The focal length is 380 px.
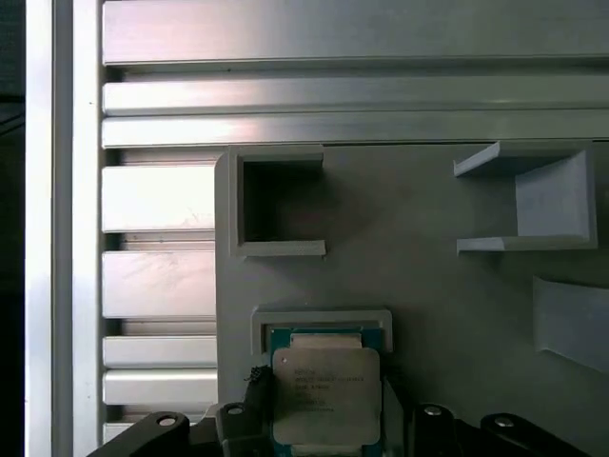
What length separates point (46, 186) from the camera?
0.575 feet

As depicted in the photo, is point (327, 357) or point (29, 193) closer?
point (327, 357)

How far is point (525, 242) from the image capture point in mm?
128

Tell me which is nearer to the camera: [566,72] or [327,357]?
[327,357]

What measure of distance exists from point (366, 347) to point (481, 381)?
0.059 metres

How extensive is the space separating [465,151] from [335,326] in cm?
9.7

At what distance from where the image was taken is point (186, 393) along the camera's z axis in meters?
0.173

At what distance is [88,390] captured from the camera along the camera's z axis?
0.173 metres

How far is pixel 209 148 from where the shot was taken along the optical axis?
0.580ft

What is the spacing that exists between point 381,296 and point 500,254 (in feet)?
0.186

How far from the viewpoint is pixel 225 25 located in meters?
0.177

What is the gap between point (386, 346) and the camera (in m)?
0.155

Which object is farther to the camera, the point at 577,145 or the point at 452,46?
the point at 452,46

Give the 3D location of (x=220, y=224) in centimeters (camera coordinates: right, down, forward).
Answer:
(-3.7, -0.4, 16.9)

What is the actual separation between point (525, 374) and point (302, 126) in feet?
0.491

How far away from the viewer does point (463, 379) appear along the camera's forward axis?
0.165 meters

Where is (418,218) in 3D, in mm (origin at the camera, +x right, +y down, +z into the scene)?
(51, -6, 168)
